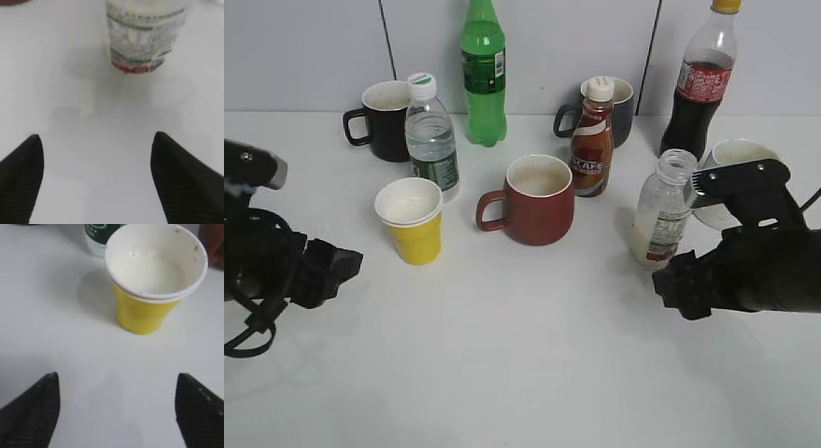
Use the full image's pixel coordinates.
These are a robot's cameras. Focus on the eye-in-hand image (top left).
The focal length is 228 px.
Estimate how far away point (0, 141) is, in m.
0.183
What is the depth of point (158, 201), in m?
0.167
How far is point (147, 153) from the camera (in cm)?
17.4
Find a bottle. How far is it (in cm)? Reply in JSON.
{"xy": [144, 39], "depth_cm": 11.8}
